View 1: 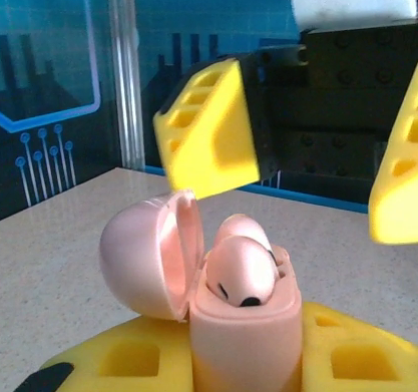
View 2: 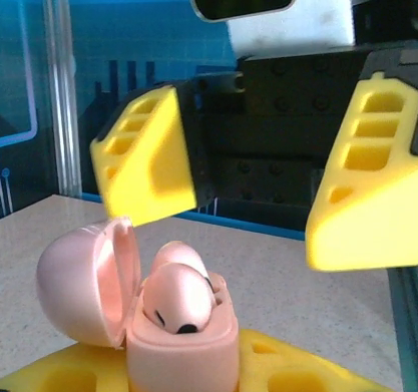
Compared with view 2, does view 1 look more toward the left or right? Left
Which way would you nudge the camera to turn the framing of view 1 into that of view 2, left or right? Right
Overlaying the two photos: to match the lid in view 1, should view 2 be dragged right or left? Right
